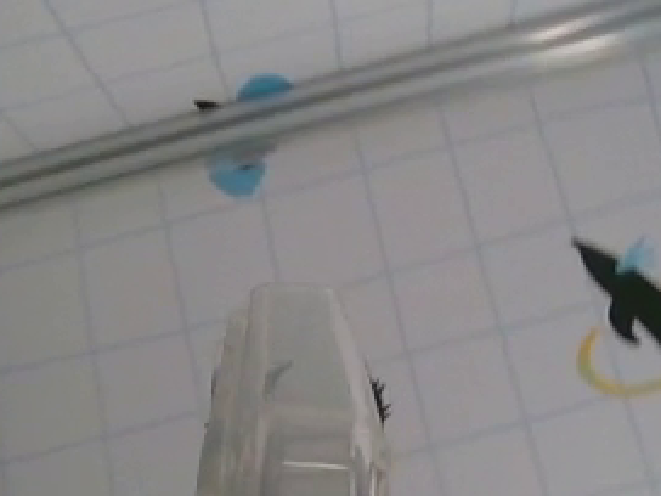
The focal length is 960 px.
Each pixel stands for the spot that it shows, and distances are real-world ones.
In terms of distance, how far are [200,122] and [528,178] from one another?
0.897 feet

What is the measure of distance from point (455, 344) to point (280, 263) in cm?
15.6

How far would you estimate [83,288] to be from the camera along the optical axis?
0.792m

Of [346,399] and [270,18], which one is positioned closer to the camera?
[346,399]

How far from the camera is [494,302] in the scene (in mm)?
765

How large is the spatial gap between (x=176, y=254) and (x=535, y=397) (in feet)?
1.027

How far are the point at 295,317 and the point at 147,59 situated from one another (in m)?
0.643

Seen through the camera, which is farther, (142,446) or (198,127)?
(198,127)

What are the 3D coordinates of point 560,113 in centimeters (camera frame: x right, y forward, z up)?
(18.8, 80.6, 11.0)

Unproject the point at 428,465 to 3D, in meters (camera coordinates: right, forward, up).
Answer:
(0.075, 0.731, -0.168)

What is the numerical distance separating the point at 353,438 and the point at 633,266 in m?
0.726

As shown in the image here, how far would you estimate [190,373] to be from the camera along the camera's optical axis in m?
0.765

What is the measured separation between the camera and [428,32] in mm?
777

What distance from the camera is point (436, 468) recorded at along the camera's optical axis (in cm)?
73.0

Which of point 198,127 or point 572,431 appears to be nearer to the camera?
point 572,431

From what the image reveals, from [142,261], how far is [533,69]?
0.360m

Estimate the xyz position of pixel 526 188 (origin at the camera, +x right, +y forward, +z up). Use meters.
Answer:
(0.158, 0.790, 0.047)

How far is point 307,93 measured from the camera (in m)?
0.797

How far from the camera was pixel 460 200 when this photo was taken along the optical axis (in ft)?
2.597

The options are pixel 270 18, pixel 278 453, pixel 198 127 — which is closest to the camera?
pixel 278 453

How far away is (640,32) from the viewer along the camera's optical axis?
79.5 centimetres

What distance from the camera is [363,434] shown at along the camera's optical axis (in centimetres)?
8.0

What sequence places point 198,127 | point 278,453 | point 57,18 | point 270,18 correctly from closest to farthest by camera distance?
point 278,453, point 57,18, point 270,18, point 198,127
